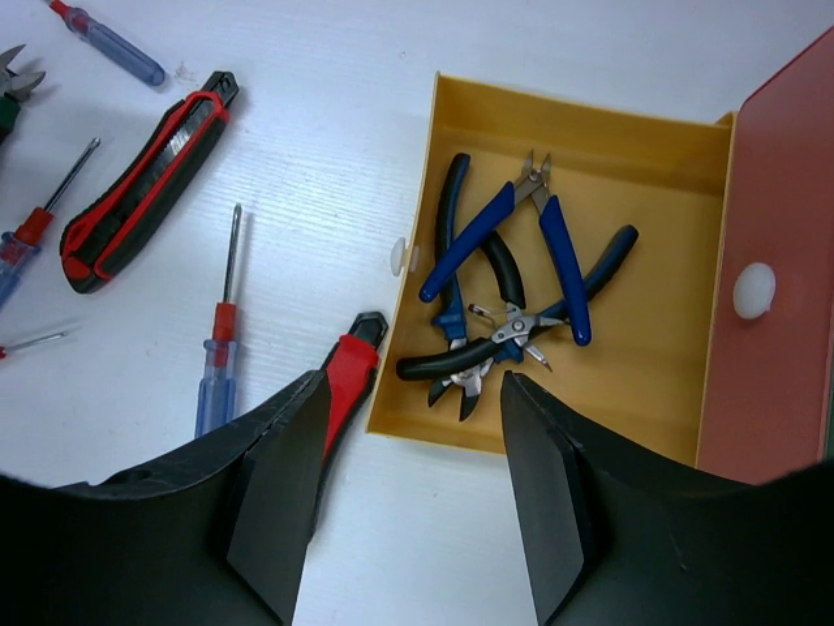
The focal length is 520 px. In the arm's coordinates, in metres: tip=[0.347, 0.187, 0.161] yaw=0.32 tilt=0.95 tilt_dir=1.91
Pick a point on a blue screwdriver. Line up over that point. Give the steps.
Blue screwdriver: pixel (218, 385)
Spot straight below the gripper: (423, 371)
Offset right in the picture ≈ -0.120 m
Offset up in the picture ≈ -0.008 m
Picture right, in the arm's axes = (cos(yaw), sin(yaw)) = (cos(0.32), sin(0.32)) = (0.949, 0.315)
Picture up, in the arm's axes = (-sin(yaw), cos(yaw)) = (-0.315, 0.949)
Move = offset right × picture right + offset up × picture up = -0.120 × (0.949, 0.315) + (-0.008) × (-0.315, 0.949) = (-0.111, -0.045) m
Target = tip + move = (0.347, 0.187) + (-0.111, -0.045) = (0.236, 0.142) m
Distance to move = √((-0.111)² + (-0.045)²) = 0.120 m
Lined up to begin with (within 0.02 m)? 0.120 ≥ 0.02, so no
